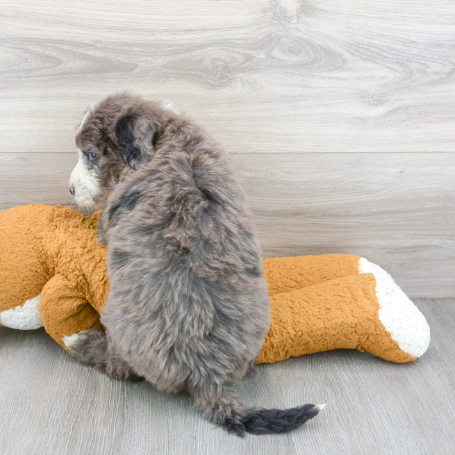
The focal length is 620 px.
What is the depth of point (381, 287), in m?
0.71
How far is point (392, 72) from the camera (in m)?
0.77
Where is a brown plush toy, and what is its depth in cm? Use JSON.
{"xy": [76, 287], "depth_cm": 69.3}
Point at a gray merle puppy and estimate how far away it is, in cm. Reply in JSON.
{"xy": [175, 262], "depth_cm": 60.0}
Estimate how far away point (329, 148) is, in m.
0.80
